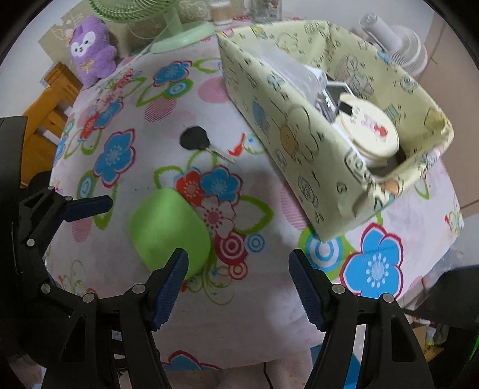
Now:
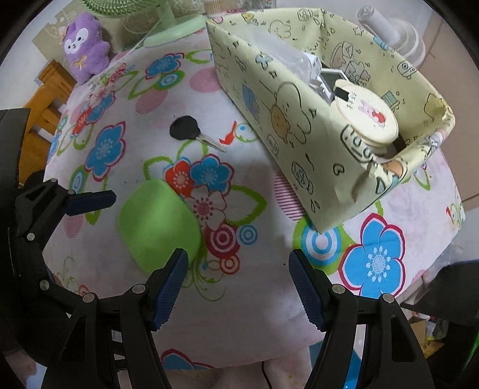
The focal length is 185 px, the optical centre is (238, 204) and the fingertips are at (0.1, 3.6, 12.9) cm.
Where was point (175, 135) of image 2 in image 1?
[185, 145]
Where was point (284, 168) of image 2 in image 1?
[290, 181]
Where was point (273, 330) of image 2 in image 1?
[276, 332]
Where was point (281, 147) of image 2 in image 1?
[288, 162]
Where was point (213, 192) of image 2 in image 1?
[222, 202]
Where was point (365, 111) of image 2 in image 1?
[367, 125]
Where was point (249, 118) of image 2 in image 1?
[257, 131]
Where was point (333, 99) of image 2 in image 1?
[337, 114]
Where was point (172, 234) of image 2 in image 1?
[183, 241]
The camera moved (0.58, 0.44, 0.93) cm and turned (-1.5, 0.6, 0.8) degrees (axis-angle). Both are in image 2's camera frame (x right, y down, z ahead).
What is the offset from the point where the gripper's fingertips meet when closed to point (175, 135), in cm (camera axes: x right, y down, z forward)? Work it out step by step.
Match in image 1: (185, 145)
Lens distortion: small
Without the rotation = (185, 145) rotated by (1.5, -0.6, -0.8) degrees = (182, 140)
Disparity in x = 182 - 175 = 7 px, too small to triangulate
Estimated depth: about 18.4 cm
Right of the camera: about -6.9 cm
Down from the camera: about -7.6 cm
Offset = (right, down, depth) - fingertips = (-6.9, -7.6, 18.4) - (0.1, 3.6, 12.9) = (-7.0, -11.2, 5.5) cm
Between the fingers? no
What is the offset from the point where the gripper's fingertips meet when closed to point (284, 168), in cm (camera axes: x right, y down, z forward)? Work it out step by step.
Match in image 1: (290, 181)
Lens distortion: small
Without the rotation = (290, 181) rotated by (1.5, -0.6, -0.8) degrees = (288, 175)
Disparity in y = 175 - 168 = 7 px, too small to triangulate
Estimated depth: about 13.8 cm
Right of the camera: about 3.6 cm
Down from the camera: about -2.8 cm
Offset = (right, down, depth) - fingertips = (3.6, -2.8, 13.8) - (0.1, 3.6, 12.9) = (3.5, -6.4, 0.9) cm
Between the fingers? no
